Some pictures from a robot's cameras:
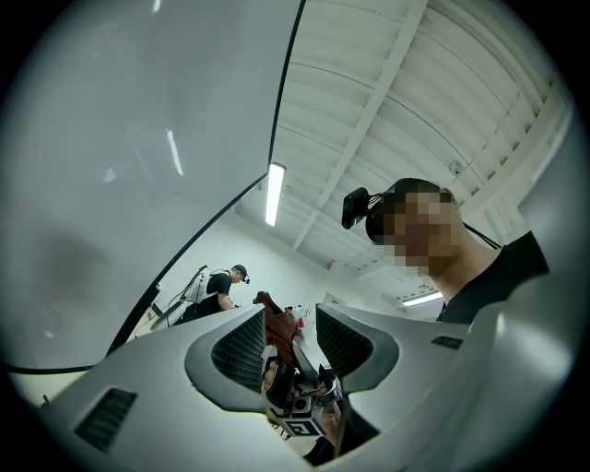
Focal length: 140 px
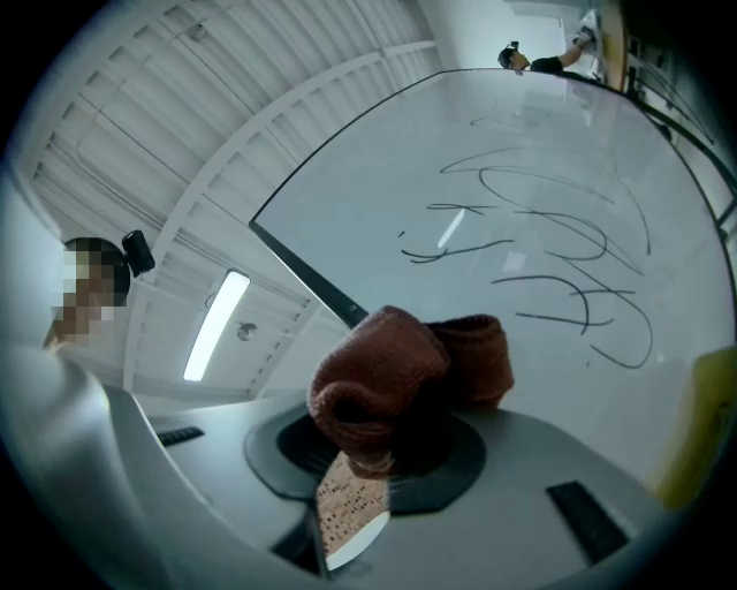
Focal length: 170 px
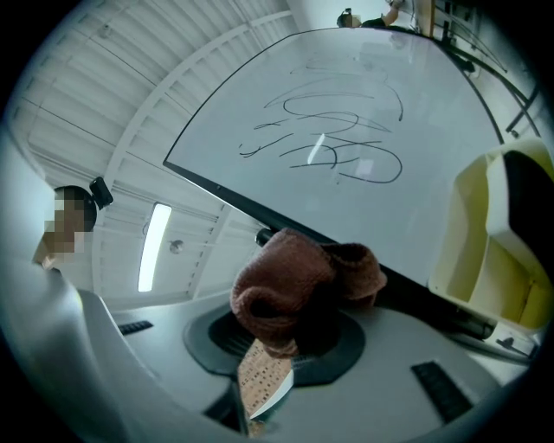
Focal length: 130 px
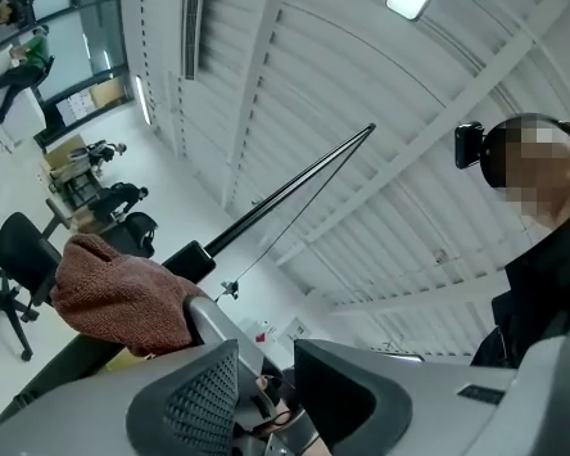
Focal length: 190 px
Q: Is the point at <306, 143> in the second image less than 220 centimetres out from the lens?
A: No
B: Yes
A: B: Yes
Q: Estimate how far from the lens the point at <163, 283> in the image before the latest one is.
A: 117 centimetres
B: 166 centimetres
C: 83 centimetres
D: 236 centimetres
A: B: 166 centimetres
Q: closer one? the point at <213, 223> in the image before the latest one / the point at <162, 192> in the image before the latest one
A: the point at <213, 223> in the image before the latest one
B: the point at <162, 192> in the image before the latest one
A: B: the point at <162, 192> in the image before the latest one
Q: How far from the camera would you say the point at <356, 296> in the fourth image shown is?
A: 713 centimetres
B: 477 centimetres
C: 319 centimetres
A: C: 319 centimetres
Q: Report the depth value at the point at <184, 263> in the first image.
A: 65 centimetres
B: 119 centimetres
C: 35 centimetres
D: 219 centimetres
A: D: 219 centimetres
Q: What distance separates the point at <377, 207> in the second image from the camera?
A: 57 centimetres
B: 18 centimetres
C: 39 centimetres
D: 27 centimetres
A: B: 18 centimetres
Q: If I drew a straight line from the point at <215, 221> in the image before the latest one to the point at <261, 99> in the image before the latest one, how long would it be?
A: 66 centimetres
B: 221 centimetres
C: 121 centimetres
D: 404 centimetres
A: B: 221 centimetres
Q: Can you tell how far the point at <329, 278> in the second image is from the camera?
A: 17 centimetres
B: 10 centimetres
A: A: 17 centimetres
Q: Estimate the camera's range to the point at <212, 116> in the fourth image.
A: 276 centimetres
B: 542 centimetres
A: A: 276 centimetres
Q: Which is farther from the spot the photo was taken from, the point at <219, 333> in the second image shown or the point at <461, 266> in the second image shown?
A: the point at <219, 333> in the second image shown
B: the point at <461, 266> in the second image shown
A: A: the point at <219, 333> in the second image shown
